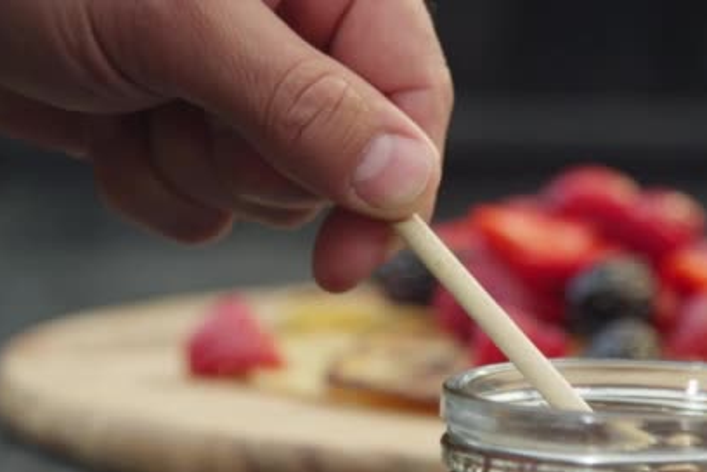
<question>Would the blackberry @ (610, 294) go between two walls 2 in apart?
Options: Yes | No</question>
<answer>Yes</answer>
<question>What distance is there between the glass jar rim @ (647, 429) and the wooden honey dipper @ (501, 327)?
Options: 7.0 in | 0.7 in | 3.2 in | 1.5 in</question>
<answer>1.5 in</answer>
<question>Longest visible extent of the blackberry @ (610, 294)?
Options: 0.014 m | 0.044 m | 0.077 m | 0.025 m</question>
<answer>0.025 m</answer>
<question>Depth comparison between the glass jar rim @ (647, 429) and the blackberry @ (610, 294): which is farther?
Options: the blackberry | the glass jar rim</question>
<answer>the blackberry</answer>
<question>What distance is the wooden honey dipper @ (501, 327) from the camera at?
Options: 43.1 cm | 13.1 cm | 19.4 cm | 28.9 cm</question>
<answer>43.1 cm</answer>
